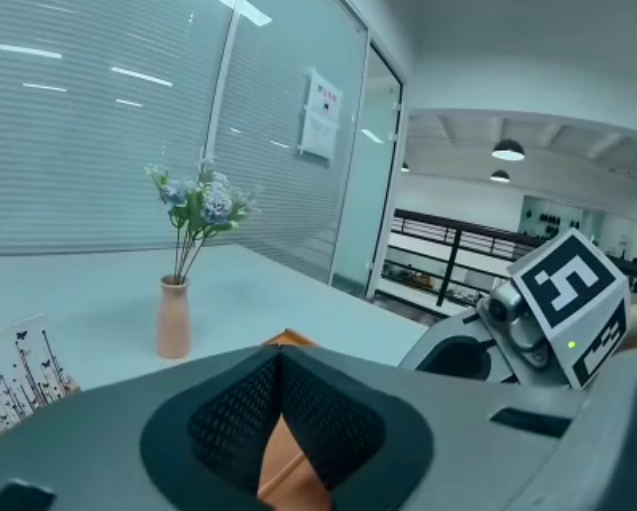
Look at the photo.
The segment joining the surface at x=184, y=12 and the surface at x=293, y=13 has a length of 65.6 centimeters.
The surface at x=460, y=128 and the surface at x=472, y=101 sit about 133.3 centimeters from each other.
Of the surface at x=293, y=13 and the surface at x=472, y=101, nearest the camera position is the surface at x=293, y=13.
